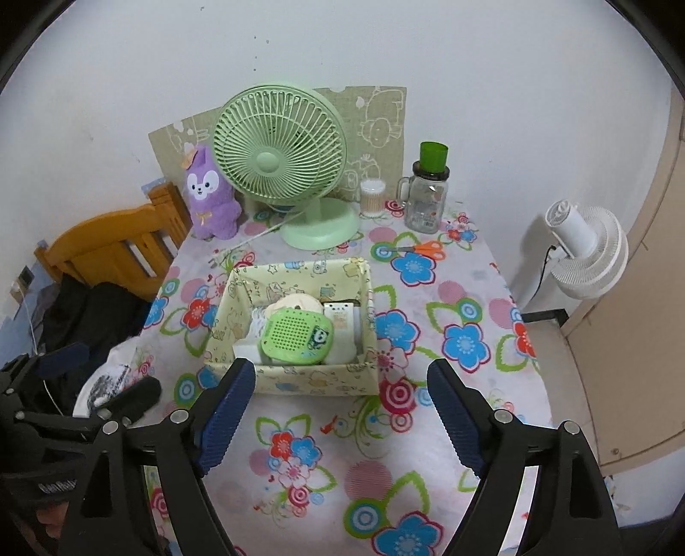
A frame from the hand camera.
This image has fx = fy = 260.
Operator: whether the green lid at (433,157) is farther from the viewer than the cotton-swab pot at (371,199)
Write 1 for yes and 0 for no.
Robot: 0
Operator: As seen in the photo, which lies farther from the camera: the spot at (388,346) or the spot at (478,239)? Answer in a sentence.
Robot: Seen from the camera, of the spot at (388,346) and the spot at (478,239) the further one is the spot at (478,239).
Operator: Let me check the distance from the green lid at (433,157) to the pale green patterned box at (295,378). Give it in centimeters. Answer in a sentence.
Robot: The distance of the green lid at (433,157) from the pale green patterned box at (295,378) is about 42.1 cm.
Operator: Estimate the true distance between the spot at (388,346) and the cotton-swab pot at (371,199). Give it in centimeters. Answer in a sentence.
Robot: The Euclidean distance from the spot at (388,346) to the cotton-swab pot at (371,199) measures 32.8 cm.
